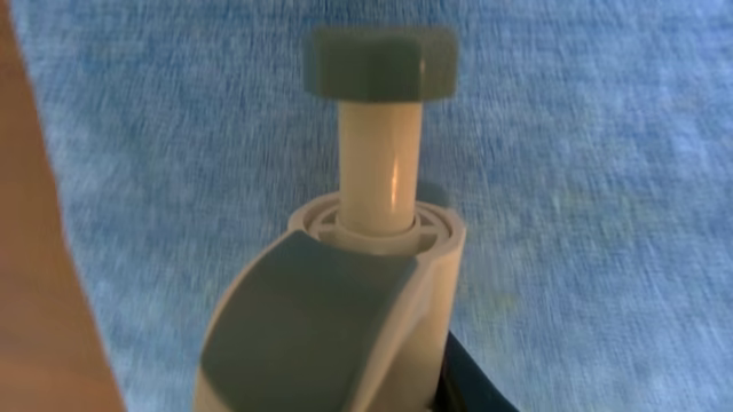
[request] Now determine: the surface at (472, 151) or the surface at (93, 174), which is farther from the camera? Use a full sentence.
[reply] In terms of distance to the camera, between the surface at (472, 151) and the surface at (93, 174) the larger belongs to the surface at (93, 174).
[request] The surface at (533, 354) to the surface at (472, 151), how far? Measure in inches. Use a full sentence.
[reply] The distance of the surface at (533, 354) from the surface at (472, 151) is about 3.4 inches.
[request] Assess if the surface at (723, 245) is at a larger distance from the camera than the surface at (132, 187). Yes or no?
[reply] No.
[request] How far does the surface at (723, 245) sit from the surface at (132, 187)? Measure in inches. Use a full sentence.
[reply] The Euclidean distance from the surface at (132, 187) to the surface at (723, 245) measures 8.4 inches.
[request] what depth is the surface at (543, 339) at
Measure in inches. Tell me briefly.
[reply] The camera depth at the surface at (543, 339) is 5.6 inches.
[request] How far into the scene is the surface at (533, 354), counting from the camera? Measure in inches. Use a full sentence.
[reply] The surface at (533, 354) has a depth from the camera of 5.8 inches.
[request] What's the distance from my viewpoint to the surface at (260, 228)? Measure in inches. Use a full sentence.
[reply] Measured from the camera, the surface at (260, 228) is 5.8 inches away.
